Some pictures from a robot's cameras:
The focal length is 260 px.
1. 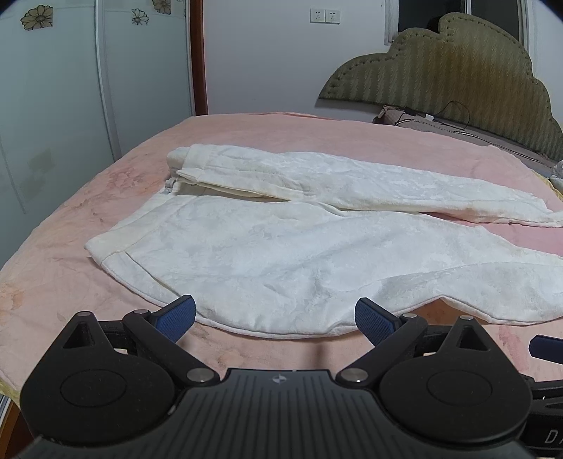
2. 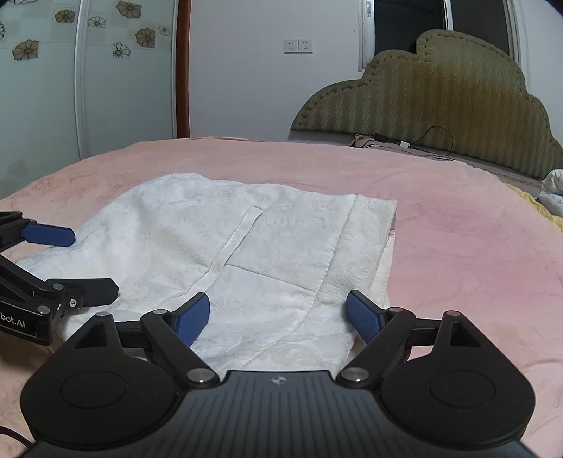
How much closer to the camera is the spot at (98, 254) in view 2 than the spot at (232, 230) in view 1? 0.110 metres
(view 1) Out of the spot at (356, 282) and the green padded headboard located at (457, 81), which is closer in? The spot at (356, 282)
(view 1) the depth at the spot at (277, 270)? 0.252 metres
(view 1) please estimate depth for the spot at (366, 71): 1.263 metres
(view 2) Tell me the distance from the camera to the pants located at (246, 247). 0.173 metres
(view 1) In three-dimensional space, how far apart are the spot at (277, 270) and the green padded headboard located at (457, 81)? 1.722 metres
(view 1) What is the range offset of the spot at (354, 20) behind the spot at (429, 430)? 1.076 metres
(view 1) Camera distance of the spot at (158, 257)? 0.263 metres
